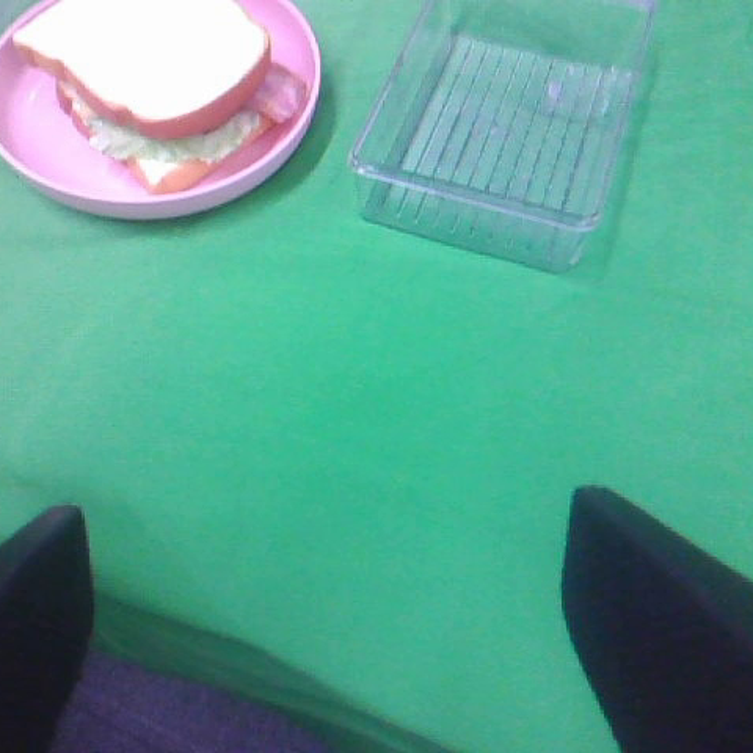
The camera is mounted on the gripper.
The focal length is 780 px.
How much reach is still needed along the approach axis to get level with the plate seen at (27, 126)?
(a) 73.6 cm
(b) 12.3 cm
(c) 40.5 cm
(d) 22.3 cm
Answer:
c
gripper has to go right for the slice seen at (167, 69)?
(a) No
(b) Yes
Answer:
a
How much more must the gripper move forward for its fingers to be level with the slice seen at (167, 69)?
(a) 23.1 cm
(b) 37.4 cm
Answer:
b
